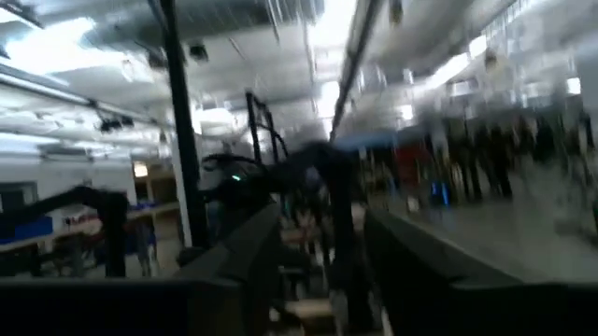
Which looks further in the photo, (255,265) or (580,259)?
(580,259)

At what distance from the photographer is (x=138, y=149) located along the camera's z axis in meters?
5.187

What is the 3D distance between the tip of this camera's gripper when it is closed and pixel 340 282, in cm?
66.5

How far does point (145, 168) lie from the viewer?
5172 millimetres

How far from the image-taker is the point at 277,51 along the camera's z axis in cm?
368.1

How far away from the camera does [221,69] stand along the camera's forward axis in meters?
3.910

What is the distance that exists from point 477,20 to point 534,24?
958mm

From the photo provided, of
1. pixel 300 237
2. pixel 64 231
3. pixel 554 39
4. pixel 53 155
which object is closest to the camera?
pixel 300 237

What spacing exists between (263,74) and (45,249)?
3277 millimetres

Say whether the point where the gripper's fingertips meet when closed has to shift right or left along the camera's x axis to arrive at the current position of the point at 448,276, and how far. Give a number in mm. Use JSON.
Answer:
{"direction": "right", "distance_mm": 20}

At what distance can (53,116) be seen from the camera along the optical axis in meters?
4.520

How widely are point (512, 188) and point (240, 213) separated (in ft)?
17.555

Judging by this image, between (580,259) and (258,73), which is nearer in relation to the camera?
(580,259)

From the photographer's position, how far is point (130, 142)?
5.164 m

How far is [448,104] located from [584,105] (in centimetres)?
163.6

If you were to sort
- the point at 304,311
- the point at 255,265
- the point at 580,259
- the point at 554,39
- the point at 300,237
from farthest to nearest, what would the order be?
the point at 554,39 → the point at 580,259 → the point at 300,237 → the point at 304,311 → the point at 255,265

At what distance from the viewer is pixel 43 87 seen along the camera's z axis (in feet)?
12.192

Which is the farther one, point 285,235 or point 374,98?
point 374,98

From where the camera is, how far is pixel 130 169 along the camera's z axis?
5219 millimetres

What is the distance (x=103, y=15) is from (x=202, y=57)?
3.508 feet

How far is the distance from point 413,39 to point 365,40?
28.54 inches

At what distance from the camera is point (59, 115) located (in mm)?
4535

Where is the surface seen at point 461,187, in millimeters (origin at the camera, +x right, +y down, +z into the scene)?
(2691, 356, 4970)

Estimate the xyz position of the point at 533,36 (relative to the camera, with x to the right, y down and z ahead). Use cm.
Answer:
(308.3, -168.5, 393.3)

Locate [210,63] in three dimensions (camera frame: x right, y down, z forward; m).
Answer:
(-1.081, -1.264, 3.763)

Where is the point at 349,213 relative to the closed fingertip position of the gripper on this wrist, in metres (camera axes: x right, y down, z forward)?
(0.113, 0.094, 0.608)

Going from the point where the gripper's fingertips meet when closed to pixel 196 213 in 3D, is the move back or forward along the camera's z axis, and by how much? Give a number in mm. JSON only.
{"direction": "forward", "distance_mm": 640}
